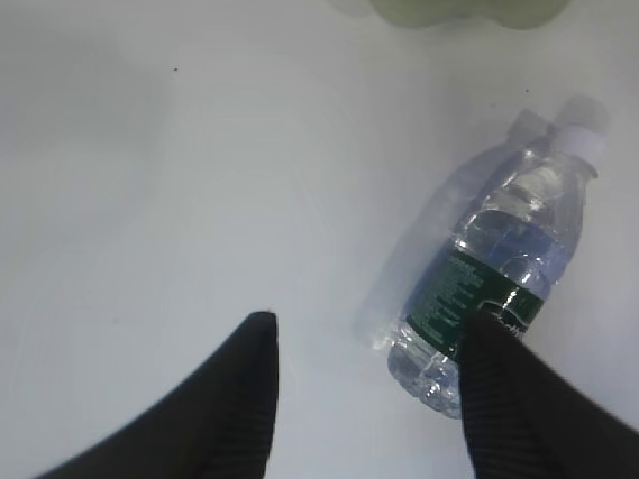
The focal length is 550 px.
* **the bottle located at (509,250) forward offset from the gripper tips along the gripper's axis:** 170 mm
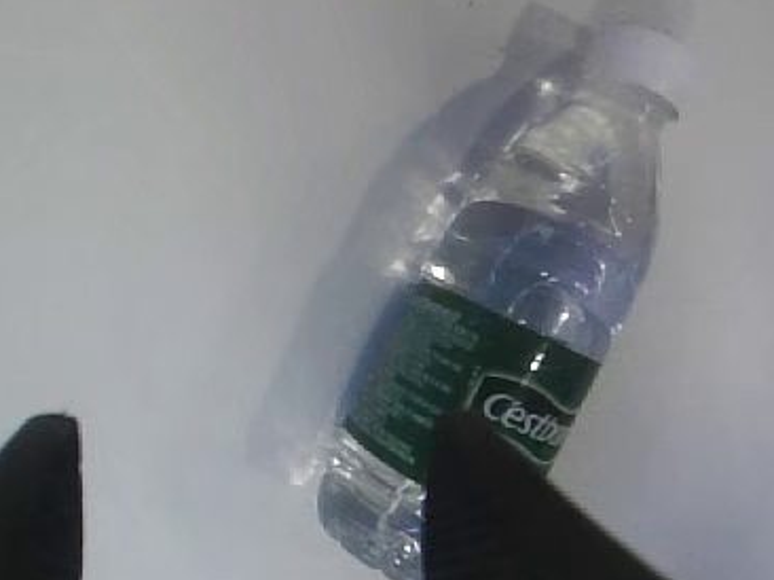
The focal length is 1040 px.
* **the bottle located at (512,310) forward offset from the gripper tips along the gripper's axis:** 165 mm
